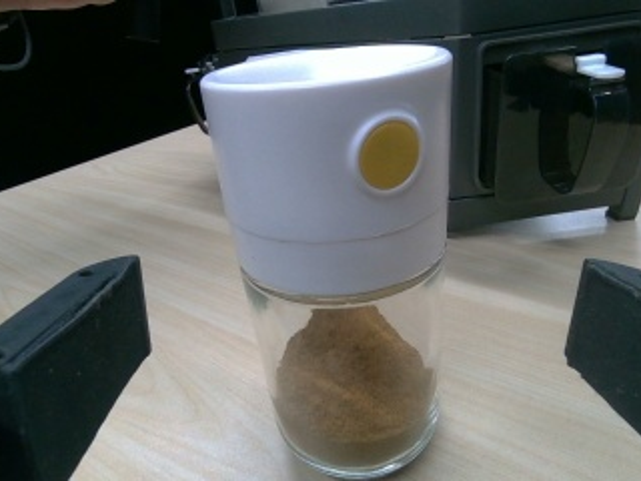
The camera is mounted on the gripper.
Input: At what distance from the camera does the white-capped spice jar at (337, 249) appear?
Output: Around 9.8 centimetres
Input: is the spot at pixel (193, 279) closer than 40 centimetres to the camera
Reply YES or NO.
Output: YES
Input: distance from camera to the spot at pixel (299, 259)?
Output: Around 10.1 centimetres
